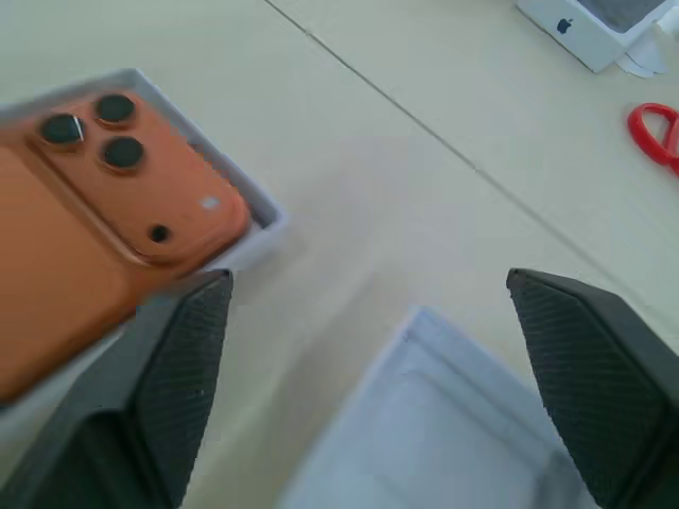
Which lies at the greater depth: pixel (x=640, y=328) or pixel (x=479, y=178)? Pixel (x=479, y=178).
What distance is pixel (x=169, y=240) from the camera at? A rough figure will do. 0.14 meters.
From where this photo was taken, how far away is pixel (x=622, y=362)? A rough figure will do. 0.06 meters.
